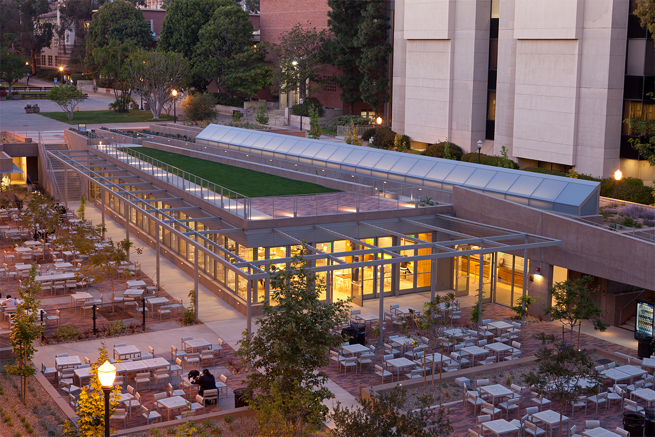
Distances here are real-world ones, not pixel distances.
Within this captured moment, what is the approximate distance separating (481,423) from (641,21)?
26.6m

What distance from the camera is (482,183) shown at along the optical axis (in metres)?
30.8

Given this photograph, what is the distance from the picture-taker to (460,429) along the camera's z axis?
1711 centimetres

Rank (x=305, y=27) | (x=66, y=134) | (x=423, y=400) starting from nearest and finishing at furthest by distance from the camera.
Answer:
(x=423, y=400)
(x=66, y=134)
(x=305, y=27)

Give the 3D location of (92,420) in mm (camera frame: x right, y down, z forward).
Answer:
(-4663, 4002, 14273)

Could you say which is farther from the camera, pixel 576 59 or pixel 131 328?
pixel 576 59

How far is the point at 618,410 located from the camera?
18391mm

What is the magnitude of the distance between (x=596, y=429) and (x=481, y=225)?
12.3m

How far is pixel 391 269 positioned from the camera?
1128 inches

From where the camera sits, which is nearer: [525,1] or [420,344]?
[420,344]

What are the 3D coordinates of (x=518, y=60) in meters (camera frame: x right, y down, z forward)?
(11.90, -9.82, 44.88)

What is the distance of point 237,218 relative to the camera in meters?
26.5

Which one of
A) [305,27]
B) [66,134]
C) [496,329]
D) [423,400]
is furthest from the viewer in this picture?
[305,27]

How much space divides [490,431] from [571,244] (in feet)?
34.7

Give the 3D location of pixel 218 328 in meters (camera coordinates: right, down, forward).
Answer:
(-3.74, 3.76, 24.73)

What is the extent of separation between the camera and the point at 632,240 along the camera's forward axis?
915 inches

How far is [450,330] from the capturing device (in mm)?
23094

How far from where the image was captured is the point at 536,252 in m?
26.7

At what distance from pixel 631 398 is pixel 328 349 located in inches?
327

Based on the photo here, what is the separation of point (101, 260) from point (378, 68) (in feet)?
136

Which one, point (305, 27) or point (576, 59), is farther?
point (305, 27)

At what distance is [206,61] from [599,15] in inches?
1921

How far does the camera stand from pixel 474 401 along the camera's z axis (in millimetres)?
17953
